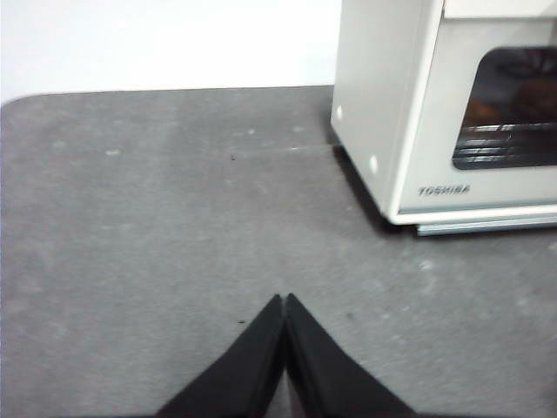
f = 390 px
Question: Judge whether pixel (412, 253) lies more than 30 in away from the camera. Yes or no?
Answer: no

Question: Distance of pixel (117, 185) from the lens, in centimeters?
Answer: 42.0 cm

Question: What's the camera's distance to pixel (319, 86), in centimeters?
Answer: 73.4 cm

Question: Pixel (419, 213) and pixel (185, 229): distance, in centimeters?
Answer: 20.1 cm

